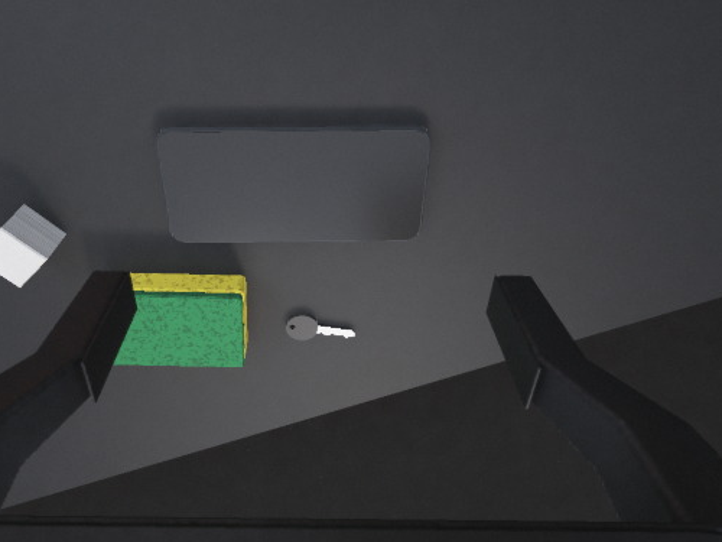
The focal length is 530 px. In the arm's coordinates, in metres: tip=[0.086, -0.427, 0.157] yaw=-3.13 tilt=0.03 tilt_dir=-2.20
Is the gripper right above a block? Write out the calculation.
Block: pixel (20, 246)
Spot straight below the gripper: (309, 104)
Error right in the image ≈ -0.163 m
Error up in the image ≈ -0.073 m
Image right, in the arm's axes = (cos(yaw), sin(yaw)) = (cos(-3.13), sin(-3.13)) = (-1.000, -0.012)
Image up, in the arm's axes = (-sin(yaw), cos(yaw)) = (0.012, -1.000)
Move = error right * image right + error up * image up = -0.163 * (-1.000, -0.012) + (-0.073) * (0.012, -1.000) = (0.162, 0.075) m
Goal = tip + move = (0.086, -0.427) + (0.162, 0.075) = (0.248, -0.352) m
Distance to move = sqrt(0.162^2 + 0.075^2) = 0.179 m
Lined up (within 0.02 m)? 0.179 >= 0.02, so no
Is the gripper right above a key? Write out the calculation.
Key: pixel (309, 327)
Spot straight below the gripper: (309, 104)
Error right in the image ≈ 0.000 m
Error up in the image ≈ -0.156 m
Image right, in the arm's axes = (cos(yaw), sin(yaw)) = (cos(-3.13), sin(-3.13)) = (-1.000, -0.012)
Image up, in the arm's axes = (-sin(yaw), cos(yaw)) = (0.012, -1.000)
Move = error right * image right + error up * image up = 0.000 * (-1.000, -0.012) + (-0.156) * (0.012, -1.000) = (-0.002, 0.156) m
Goal = tip + move = (0.086, -0.427) + (-0.002, 0.156) = (0.084, -0.271) m
Distance to move = sqrt((-0.002)^2 + 0.156^2) = 0.156 m
Lined up (within 0.02 m)? 0.156 >= 0.02, so no
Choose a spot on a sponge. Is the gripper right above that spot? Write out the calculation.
Sponge: pixel (186, 321)
Spot straight below the gripper: (309, 104)
Error right in the image ≈ -0.077 m
Error up in the image ≈ -0.131 m
Image right, in the arm's axes = (cos(yaw), sin(yaw)) = (cos(-3.13), sin(-3.13)) = (-1.000, -0.012)
Image up, in the arm's axes = (-sin(yaw), cos(yaw)) = (0.012, -1.000)
Move = error right * image right + error up * image up = -0.077 * (-1.000, -0.012) + (-0.131) * (0.012, -1.000) = (0.075, 0.132) m
Goal = tip + move = (0.086, -0.427) + (0.075, 0.132) = (0.161, -0.295) m
Distance to move = sqrt(0.075^2 + 0.132^2) = 0.152 m
Lined up (within 0.02 m)? 0.152 >= 0.02, so no
